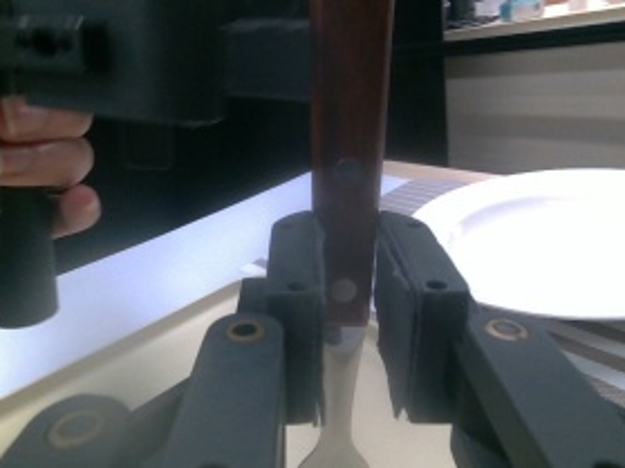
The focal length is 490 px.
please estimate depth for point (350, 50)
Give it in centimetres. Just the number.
7.6
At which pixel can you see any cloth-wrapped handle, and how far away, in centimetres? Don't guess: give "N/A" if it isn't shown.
N/A
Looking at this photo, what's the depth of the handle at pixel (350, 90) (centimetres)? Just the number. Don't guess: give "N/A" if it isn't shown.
7.8
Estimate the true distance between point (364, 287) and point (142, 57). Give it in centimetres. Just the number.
5.4
